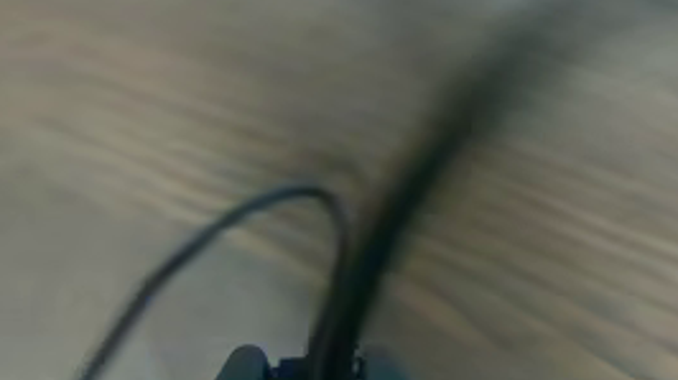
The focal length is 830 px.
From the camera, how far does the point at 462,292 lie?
35.7 centimetres

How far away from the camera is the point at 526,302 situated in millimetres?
357

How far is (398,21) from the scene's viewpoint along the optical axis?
0.402 m

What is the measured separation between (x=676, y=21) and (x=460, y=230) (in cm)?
16.0

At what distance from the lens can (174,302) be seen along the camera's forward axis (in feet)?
1.143

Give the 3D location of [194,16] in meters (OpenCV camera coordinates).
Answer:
(-0.070, -0.085, 0.397)

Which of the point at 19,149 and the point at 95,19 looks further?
the point at 95,19

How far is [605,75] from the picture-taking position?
397mm

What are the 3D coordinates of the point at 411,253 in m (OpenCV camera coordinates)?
(0.031, 0.027, 0.362)

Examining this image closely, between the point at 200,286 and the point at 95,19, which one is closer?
the point at 200,286

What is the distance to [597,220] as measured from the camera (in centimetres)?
37.2

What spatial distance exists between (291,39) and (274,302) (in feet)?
0.416

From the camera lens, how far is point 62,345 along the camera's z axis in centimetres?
34.0

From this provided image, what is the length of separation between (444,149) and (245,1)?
0.122m

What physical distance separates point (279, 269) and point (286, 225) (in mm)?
19

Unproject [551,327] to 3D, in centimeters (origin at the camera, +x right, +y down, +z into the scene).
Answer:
(8.8, 5.6, 35.4)

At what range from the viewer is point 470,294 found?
0.357 metres

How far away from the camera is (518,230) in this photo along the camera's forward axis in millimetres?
368

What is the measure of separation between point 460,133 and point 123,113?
0.155m

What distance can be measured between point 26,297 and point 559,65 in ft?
0.862
